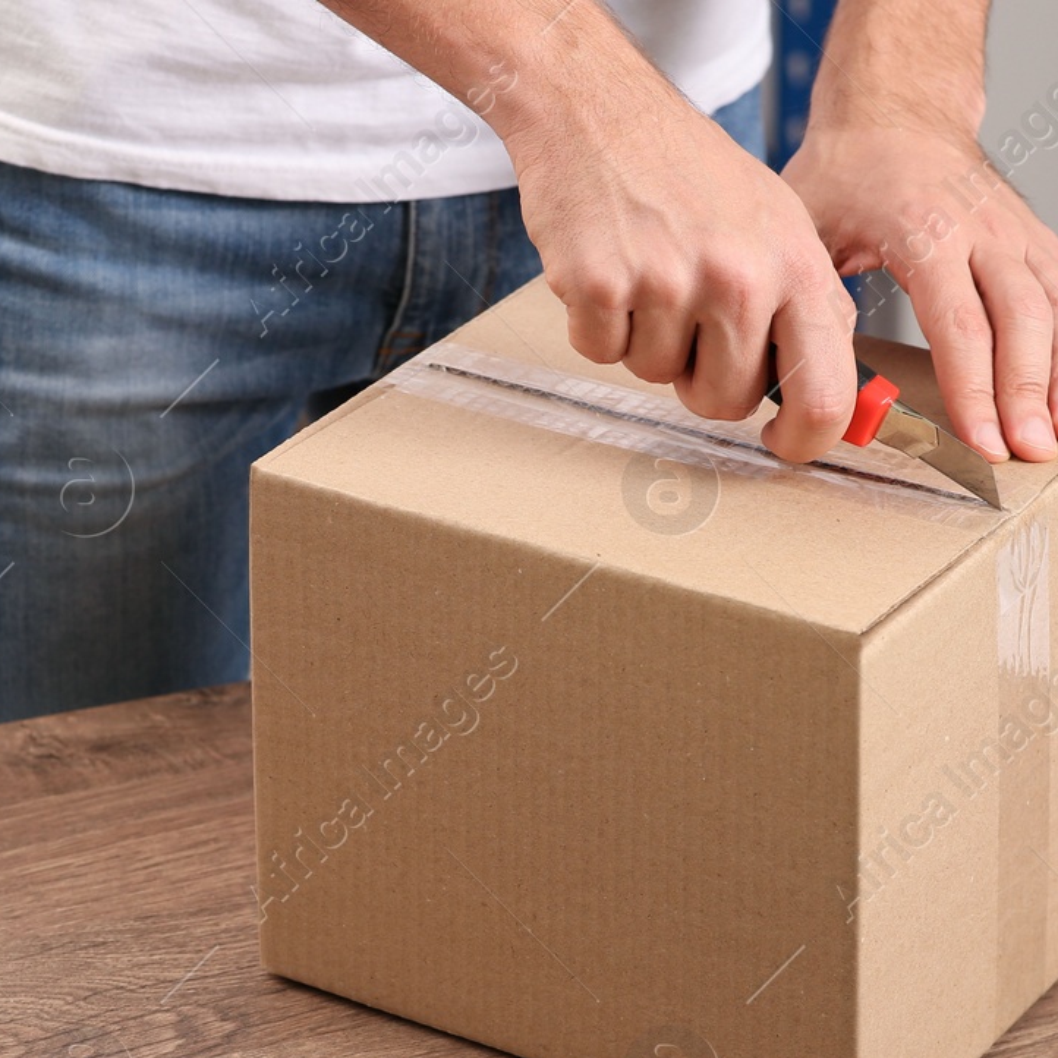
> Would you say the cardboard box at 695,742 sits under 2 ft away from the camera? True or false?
false
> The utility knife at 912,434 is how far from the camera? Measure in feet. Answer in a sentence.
The photo places the utility knife at 912,434 at a depth of 4.1 ft.
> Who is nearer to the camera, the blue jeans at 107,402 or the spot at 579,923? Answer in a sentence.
Weighing the blue jeans at 107,402 against the spot at 579,923 for camera distance, the nearer is the spot at 579,923.
